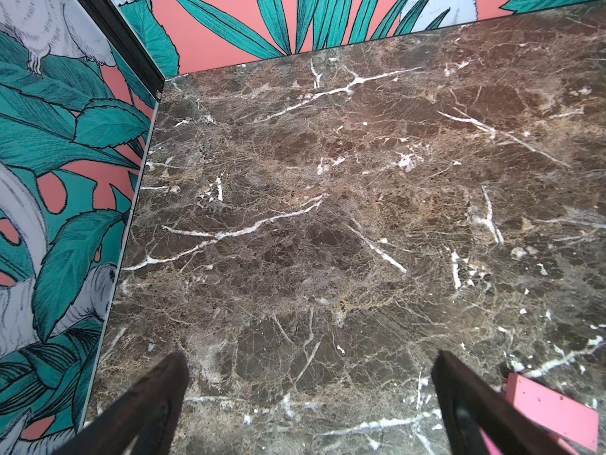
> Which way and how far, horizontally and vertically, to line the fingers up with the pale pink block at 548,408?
20.5 centimeters to the right, then 14.4 centimeters down.
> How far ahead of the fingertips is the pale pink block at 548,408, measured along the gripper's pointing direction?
Approx. 6.4 centimeters.
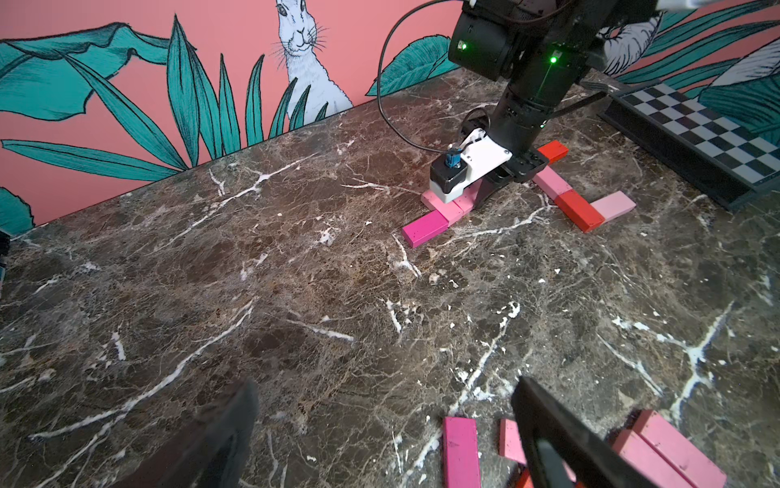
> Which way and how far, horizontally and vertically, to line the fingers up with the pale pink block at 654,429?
25.3 centimeters to the right, then 17.7 centimeters down.
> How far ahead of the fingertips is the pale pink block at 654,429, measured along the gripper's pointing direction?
Approx. 8.8 centimeters.
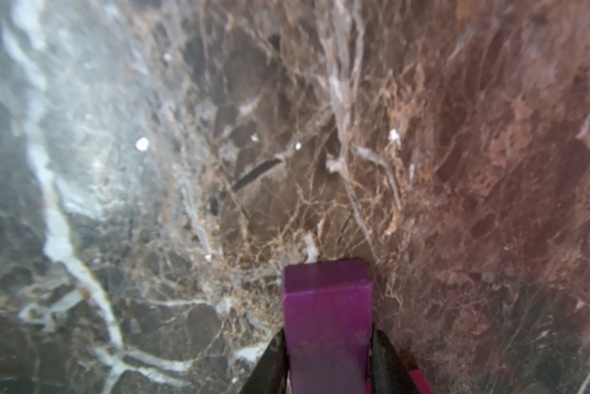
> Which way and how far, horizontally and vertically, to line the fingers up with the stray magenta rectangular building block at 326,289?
0.1 centimeters to the left, then 3.3 centimeters up.
